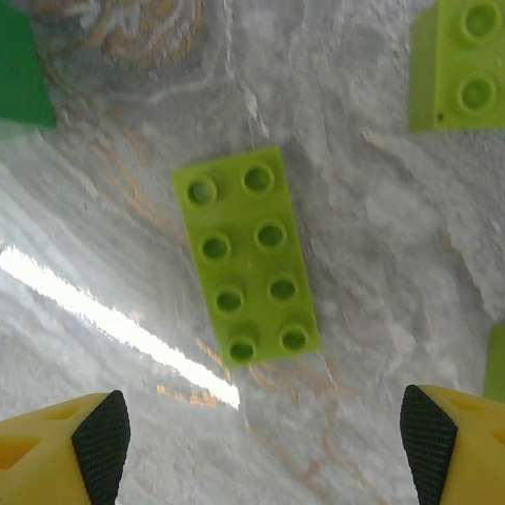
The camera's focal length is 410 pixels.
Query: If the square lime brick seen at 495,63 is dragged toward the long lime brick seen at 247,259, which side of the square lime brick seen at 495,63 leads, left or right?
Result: left
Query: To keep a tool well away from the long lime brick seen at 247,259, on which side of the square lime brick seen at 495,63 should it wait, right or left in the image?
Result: right
